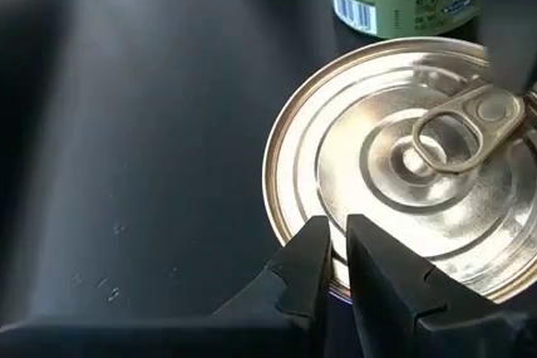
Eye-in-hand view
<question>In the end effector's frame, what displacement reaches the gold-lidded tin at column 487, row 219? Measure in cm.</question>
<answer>right by 3.7 cm / up by 0.6 cm / back by 0.2 cm</answer>
